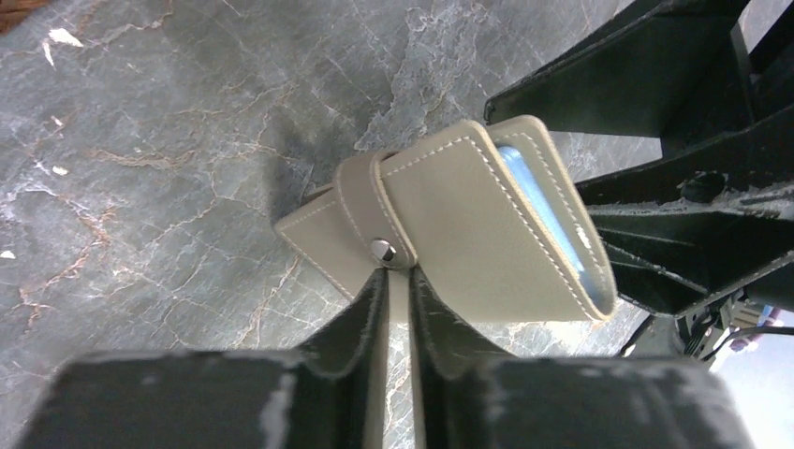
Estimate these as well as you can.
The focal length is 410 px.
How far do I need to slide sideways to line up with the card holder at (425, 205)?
Right by 9mm
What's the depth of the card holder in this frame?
About 122mm
